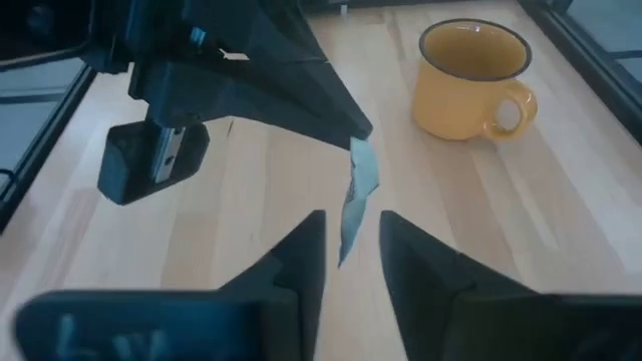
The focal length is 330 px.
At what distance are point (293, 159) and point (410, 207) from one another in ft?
0.47

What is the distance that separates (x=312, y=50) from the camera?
0.13 m

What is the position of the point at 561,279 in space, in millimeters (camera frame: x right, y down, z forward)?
(213, 87, 284)

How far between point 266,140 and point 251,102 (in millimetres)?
277

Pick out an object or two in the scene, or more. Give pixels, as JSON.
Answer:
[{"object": "packet", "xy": [358, 196]}]

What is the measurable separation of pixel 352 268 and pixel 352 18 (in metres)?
0.45

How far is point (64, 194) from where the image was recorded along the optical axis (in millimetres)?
363

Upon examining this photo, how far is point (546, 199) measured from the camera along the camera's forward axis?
333mm

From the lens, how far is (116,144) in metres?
0.14

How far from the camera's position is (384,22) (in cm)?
55.4

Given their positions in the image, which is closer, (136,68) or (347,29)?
(136,68)

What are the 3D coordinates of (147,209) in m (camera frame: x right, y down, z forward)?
(-0.184, 0.031, 0.347)

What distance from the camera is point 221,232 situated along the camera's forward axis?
328 mm

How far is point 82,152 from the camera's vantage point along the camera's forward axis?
0.40 m

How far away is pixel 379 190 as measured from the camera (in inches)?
13.79

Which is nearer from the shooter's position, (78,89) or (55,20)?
(55,20)

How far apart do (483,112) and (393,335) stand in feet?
0.79

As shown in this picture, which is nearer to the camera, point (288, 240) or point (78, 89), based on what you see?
point (288, 240)
